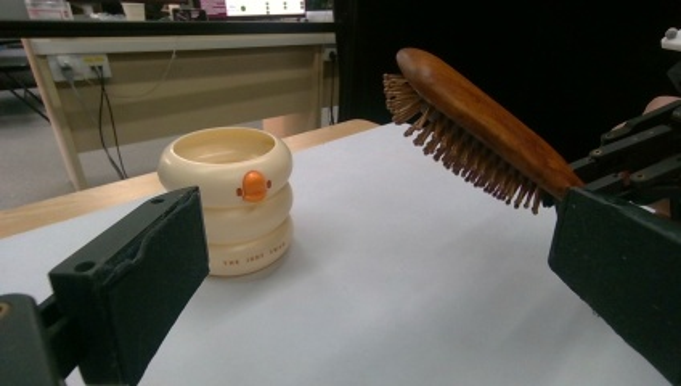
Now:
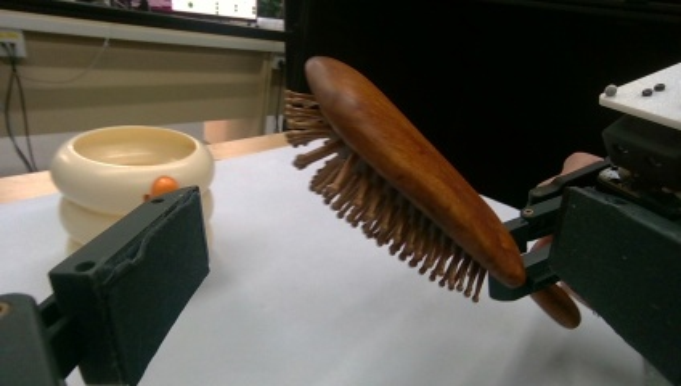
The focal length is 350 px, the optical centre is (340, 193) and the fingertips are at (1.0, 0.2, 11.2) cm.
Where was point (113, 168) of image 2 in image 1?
[208, 166]
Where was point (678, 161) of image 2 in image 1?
out of view
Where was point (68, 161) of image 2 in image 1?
[171, 163]
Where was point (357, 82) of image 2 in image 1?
[431, 61]
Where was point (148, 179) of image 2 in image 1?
[238, 174]
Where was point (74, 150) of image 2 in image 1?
[175, 153]
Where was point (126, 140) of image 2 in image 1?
[213, 141]
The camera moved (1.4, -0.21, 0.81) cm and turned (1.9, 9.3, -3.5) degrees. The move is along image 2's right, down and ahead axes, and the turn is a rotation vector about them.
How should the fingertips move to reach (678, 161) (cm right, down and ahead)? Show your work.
Same point in image 1: out of view, so can't triangulate
Depth: about 16.0 cm
Right of the camera: about 15.6 cm
Down from the camera: about -1.5 cm
From the fingertips = (right, down, depth) - fingertips = (15.6, -1.5, 16.0) - (1.0, 0.2, 11.2) = (14.6, -1.7, 4.8) cm
Between the fingers? no
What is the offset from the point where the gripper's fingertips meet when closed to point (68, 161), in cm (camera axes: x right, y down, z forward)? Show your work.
Same point in image 1: (171, 163)
Lens distortion: small, but there's too little parallax to triangulate reliably
Depth: about 21.9 cm
Right of the camera: about -17.2 cm
Down from the camera: about -2.0 cm
From the fingertips = (right, down, depth) - fingertips = (-17.2, -2.0, 21.9) - (1.0, 0.2, 11.2) = (-18.2, -2.2, 10.7) cm
Between the fingers? no
